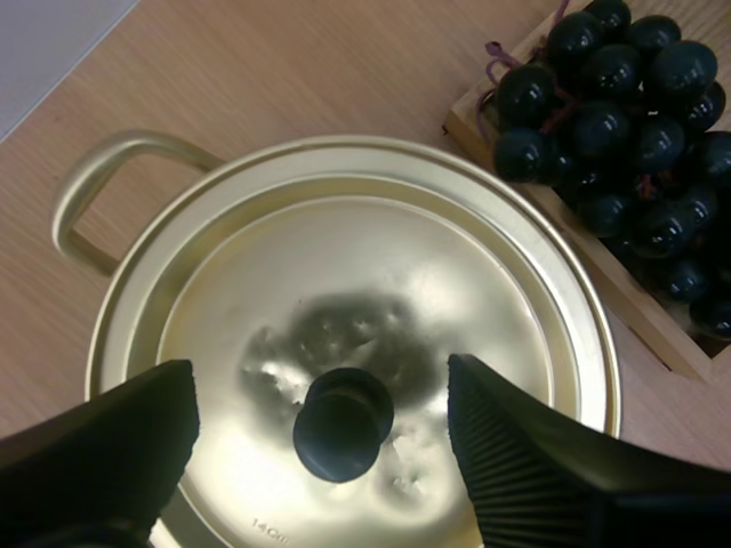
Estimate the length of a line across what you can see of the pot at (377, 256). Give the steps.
Real span ≈ 16.5 cm
Opposite edges: (93, 339), (611, 339)
Span in pixels = 611 - 93 = 518 px
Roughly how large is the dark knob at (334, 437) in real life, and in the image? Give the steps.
Real span ≈ 3.3 cm
Opposite edges: (316, 475), (367, 373)
Span in pixels = √((367 - 316)² + (475 - 373)²) = 114 px
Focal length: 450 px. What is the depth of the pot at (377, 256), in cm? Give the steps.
Depth = focal length · real span / span in pixels = 450 · 16.5 / 518 = 14.3 cm
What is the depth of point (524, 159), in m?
0.158
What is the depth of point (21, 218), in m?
0.222
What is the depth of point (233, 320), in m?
0.148
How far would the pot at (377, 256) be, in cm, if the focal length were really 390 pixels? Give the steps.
Depth = focal length · real span / span in pixels = 390 · 16.5 / 518 = 12.4 cm
